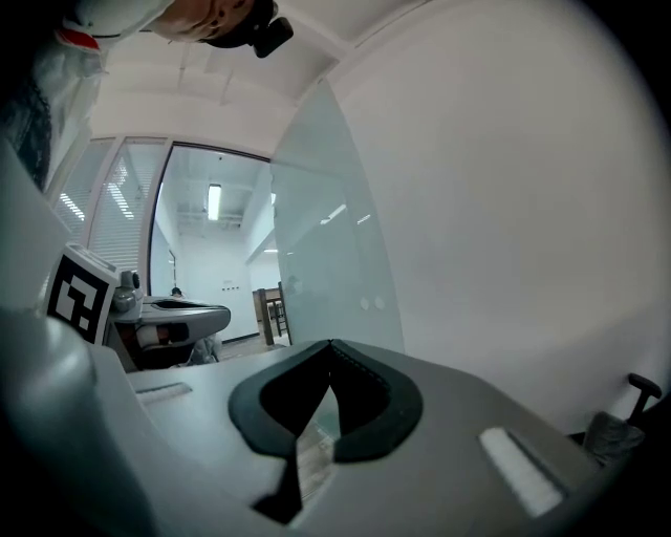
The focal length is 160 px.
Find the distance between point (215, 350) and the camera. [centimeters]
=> ~156.2 cm
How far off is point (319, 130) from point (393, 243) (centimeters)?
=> ~66.1 cm
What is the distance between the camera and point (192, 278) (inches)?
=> ~113.9 in
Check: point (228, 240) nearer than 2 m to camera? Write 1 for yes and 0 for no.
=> 0
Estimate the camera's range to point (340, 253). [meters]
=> ~0.590 m
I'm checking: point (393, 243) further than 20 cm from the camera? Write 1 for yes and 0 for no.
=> 1
